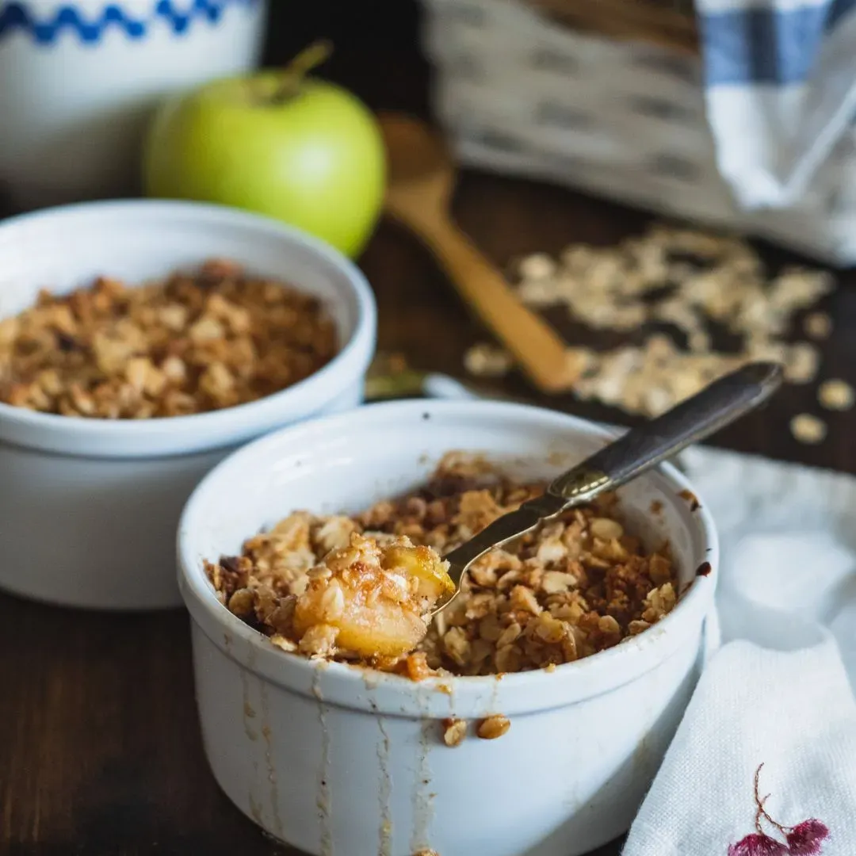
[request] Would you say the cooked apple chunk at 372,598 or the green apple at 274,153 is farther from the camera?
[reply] the green apple
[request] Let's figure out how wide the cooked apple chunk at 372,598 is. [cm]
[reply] 3 centimeters
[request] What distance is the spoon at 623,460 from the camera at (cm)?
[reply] 41 centimeters
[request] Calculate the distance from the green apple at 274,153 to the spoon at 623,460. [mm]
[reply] 172 millimeters
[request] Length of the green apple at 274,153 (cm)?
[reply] 7 centimeters
